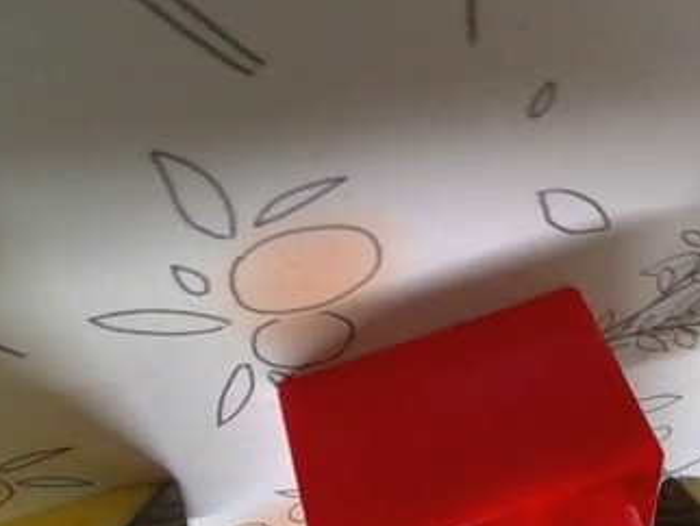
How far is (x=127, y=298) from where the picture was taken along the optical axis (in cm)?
6.9

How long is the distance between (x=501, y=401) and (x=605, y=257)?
17mm

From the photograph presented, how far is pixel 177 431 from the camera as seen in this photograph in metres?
0.086

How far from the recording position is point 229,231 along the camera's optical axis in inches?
2.59

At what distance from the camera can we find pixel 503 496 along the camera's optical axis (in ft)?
0.241

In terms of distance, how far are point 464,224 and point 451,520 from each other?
0.025m

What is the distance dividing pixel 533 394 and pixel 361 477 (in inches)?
0.68

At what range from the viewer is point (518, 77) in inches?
2.38

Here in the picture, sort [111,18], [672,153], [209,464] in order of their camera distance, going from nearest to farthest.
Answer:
1. [111,18]
2. [672,153]
3. [209,464]

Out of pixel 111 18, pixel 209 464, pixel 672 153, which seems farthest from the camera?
pixel 209 464

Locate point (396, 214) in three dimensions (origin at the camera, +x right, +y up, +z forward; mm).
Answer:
(4, 4, 69)

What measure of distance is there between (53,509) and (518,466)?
0.045 meters

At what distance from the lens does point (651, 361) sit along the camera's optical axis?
0.328ft

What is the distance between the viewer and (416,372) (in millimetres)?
81

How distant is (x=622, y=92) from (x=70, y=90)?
0.132 feet

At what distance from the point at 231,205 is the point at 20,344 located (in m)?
0.022

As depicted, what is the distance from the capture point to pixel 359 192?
66 mm

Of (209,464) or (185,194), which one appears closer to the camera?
(185,194)

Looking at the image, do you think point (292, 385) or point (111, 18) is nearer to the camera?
point (111, 18)

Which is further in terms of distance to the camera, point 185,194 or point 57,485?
point 57,485

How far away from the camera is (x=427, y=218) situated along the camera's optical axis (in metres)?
0.070

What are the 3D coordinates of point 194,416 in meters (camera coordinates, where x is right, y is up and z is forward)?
(-0.015, -0.015, 0.085)

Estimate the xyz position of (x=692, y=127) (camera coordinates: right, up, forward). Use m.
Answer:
(0.029, 0.011, 0.069)
